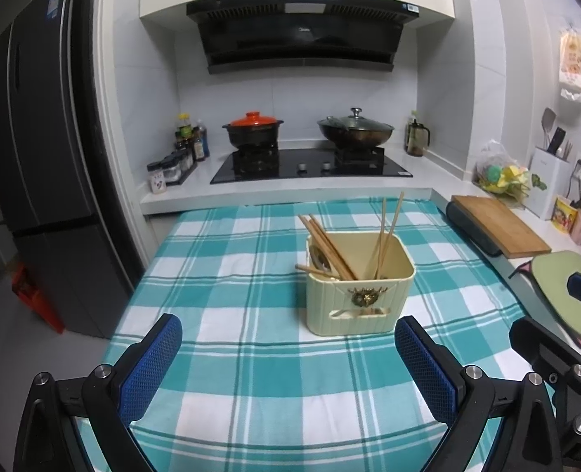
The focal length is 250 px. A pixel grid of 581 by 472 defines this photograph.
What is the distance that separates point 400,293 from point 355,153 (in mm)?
767

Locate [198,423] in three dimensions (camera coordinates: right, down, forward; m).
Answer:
(-0.125, 0.254, 0.261)

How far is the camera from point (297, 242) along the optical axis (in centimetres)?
62.0

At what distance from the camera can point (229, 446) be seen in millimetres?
235

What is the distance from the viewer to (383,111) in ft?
3.799

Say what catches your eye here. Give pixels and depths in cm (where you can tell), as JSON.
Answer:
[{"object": "cream plastic utensil holder", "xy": [360, 293], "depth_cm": 33.4}, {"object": "dark fridge", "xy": [41, 178]}, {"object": "teal checked tablecloth", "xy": [248, 301], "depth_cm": 46.0}]

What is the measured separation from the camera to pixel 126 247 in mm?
780

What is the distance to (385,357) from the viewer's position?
346mm

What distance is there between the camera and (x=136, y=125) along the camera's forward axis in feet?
2.350

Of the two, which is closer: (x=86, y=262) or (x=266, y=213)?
(x=266, y=213)

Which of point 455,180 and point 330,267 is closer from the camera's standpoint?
point 330,267

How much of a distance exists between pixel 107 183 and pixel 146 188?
0.573 ft

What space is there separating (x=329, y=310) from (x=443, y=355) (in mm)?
292

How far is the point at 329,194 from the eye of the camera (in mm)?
785

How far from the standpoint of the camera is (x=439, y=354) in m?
0.074

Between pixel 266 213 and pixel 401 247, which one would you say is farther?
pixel 266 213

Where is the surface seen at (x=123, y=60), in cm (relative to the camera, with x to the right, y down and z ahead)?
(-54.7, -58.8, 55.3)

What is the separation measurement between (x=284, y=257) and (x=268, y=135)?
0.571 m
